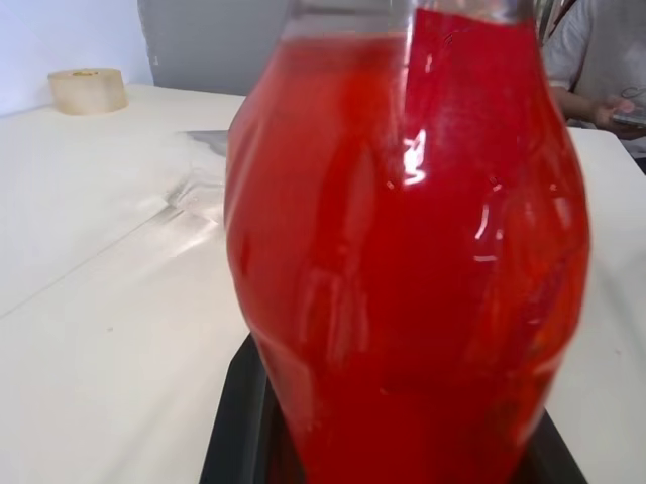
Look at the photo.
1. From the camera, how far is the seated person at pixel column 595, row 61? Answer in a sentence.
I'd estimate 91.1 cm.
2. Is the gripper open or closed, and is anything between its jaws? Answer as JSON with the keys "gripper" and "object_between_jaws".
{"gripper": "open, with the jaws apart", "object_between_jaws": true}
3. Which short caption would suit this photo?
Shiny red object close up
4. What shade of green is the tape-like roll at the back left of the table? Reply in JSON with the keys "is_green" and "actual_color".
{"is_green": false, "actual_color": "tan"}
